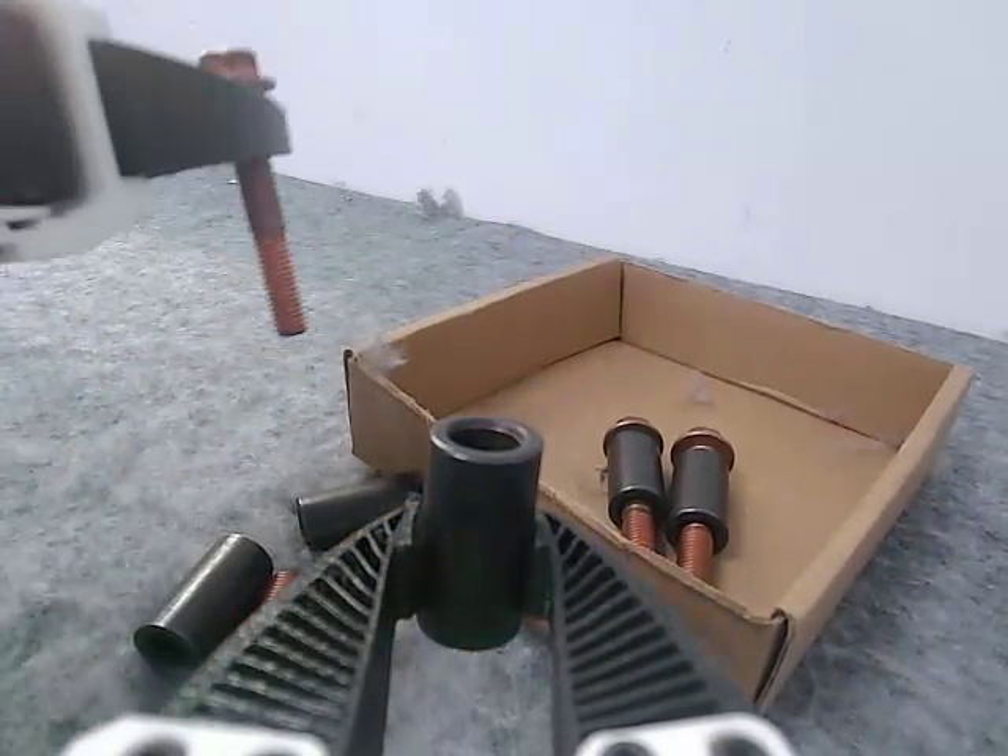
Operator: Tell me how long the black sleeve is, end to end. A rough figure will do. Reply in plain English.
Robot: Measured along its longest side, the black sleeve is about 36 millimetres.
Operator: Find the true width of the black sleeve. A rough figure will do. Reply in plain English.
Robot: In reality, the black sleeve is 19 millimetres wide.
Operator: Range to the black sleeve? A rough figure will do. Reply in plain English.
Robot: The black sleeve has a depth from the camera of 104 millimetres.
